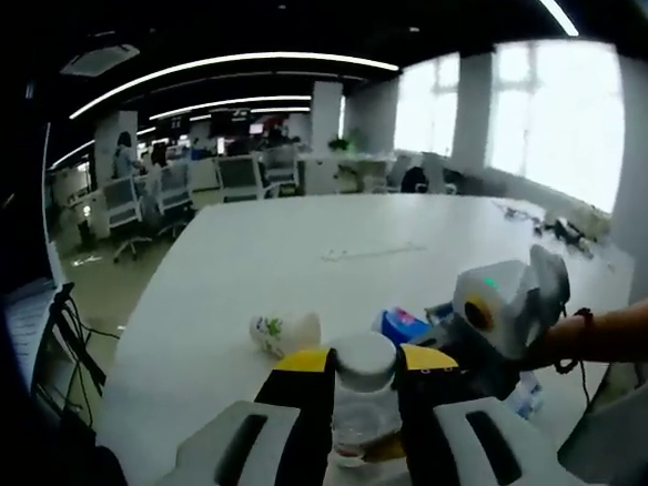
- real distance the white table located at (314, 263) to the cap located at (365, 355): 438 mm.
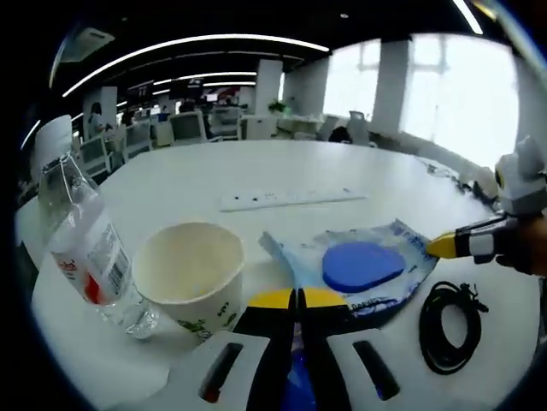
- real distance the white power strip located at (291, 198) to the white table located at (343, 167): 285 mm.
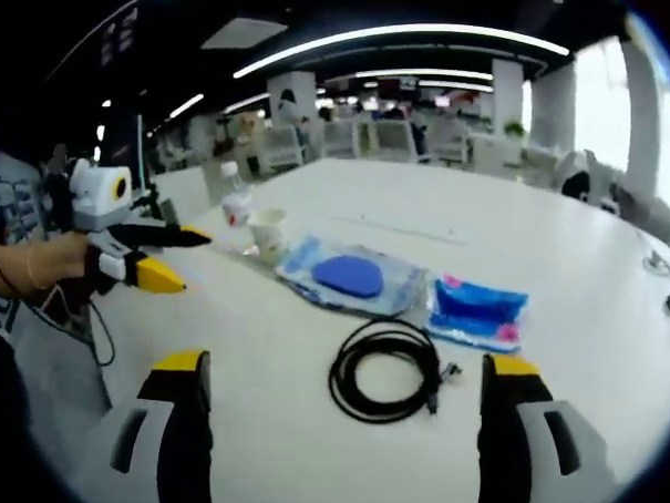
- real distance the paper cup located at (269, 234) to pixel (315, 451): 305 mm.
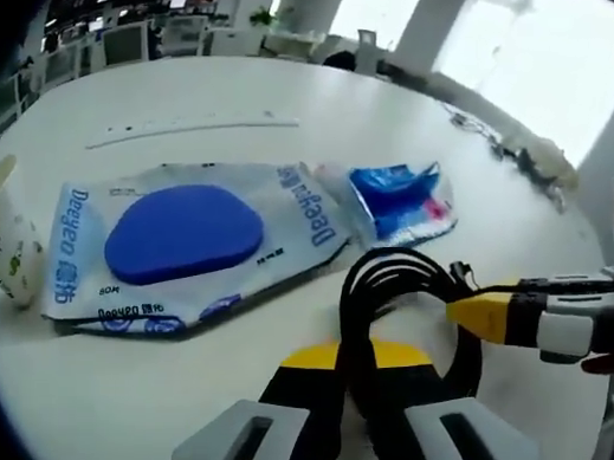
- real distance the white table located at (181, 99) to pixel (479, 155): 670 mm.
